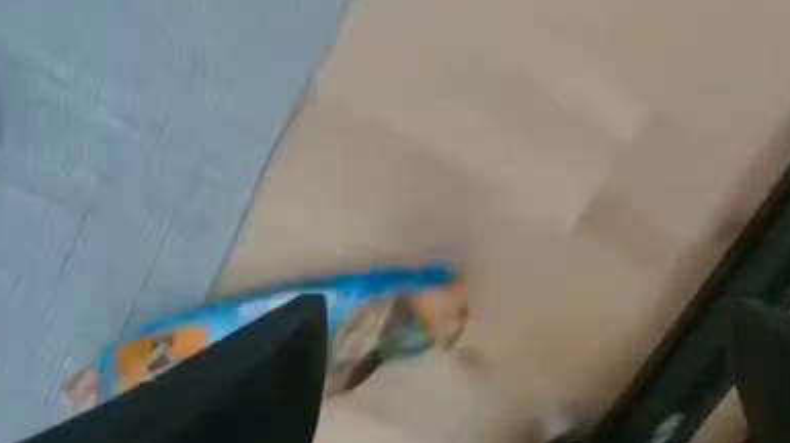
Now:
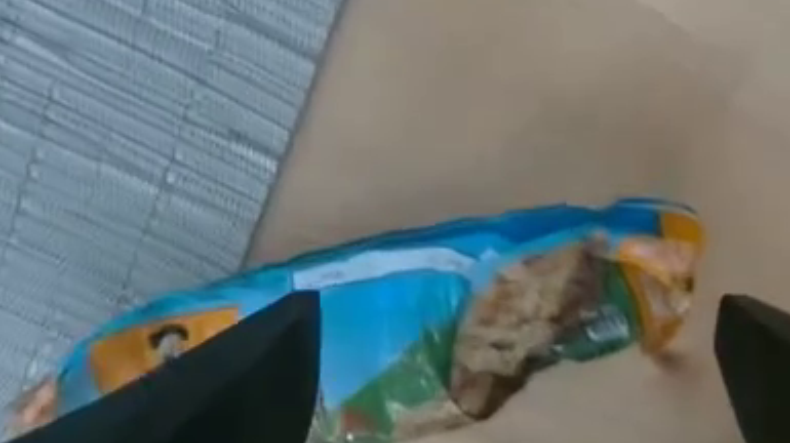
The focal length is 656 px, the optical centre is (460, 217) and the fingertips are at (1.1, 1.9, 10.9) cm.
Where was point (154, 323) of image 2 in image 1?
[155, 335]
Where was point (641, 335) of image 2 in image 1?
[434, 341]
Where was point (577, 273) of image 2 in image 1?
[397, 307]
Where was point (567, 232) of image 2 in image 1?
[393, 284]
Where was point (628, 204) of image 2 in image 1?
[431, 267]
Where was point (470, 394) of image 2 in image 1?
[340, 375]
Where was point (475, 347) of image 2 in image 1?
[342, 348]
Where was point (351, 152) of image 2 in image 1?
[276, 236]
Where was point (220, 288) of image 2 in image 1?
[194, 314]
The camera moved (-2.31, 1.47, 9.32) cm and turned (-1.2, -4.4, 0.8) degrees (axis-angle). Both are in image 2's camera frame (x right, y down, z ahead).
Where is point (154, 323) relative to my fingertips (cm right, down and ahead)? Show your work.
Same point in image 1: (155, 335)
Lens distortion: small
With the camera's turn undone = (155, 335) rotated by (1.2, 4.4, -0.8) degrees = (217, 321)
Shift in x = 217 - 154 = 63 px
Pixels from centre = 217 - 460 = -243 px
Depth = (focal length · move right - pixels from centre · move ahead) / shift = (656 · (-2.31) - (-243) · 9.32) / 63 = (-1515.36 - (-2264.76)) / 63 = 749.4 / 63 = 11.9 cm
Right of the camera = (x - centre x) · depth / focal length = (154 - 460) · 11.9 / 656 = -5.6 cm
Down from the camera = (y - centre y) · depth / focal length = (323 - 217) · 11.9 / 656 = 1.9 cm
Offset = (right, down, depth) - fingertips = (-5.6, 1.9, 11.9) - (1.1, 1.9, 10.9) = (-6.7, 0.0, 1.0) cm
If I closed now, would that point be between the fingertips? no
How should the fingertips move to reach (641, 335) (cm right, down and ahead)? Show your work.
Same point in image 1: (434, 341)
Lens distortion: small
With the camera's turn undone = (434, 341) rotated by (1.2, 4.4, -0.8) degrees = (486, 327)
Shift in x = 486 - 641 = -155 px
Pixels from centre = 486 - 460 = 26 px
Depth = (focal length · move right - pixels from centre · move ahead) / shift = (656 · (-2.31) - 26 · 9.32) / (-155) = (-1515.36 - 242.32) / (-155) = -1757.68 / (-155) = 11.3 cm
Right of the camera = (x - centre x) · depth / focal length = (641 - 460) · 11.3 / 656 = 3.1 cm
Down from the camera = (y - centre y) · depth / focal length = (335 - 217) · 11.3 / 656 = 2.0 cm
Offset = (right, down, depth) - fingertips = (3.1, 2.0, 11.3) - (1.1, 1.9, 10.9) = (2.0, 0.1, 0.4) cm
If I closed now, would that point be between the fingertips? maybe
